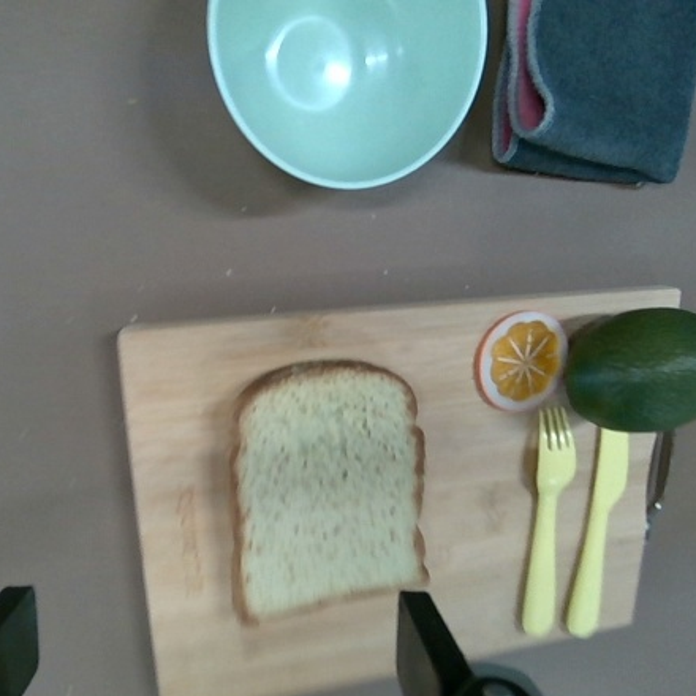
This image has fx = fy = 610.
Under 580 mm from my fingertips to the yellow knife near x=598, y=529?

yes

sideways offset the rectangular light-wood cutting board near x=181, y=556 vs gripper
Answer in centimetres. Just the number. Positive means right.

-3.4

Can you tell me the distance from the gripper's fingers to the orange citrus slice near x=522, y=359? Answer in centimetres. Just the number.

25.3

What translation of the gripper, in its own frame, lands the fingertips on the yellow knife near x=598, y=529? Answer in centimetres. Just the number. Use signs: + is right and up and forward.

[+22.8, -6.1, +21.9]

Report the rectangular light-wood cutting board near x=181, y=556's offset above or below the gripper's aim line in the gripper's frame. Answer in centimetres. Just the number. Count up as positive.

-5.8

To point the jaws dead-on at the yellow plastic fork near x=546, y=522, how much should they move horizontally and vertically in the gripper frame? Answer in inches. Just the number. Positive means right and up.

[+7.5, -2.1]

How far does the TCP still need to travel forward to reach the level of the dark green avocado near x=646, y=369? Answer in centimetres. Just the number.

14.8

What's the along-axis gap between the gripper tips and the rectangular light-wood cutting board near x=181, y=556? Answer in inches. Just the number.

6.8

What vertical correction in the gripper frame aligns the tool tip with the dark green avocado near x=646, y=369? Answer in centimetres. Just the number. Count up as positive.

+4.9

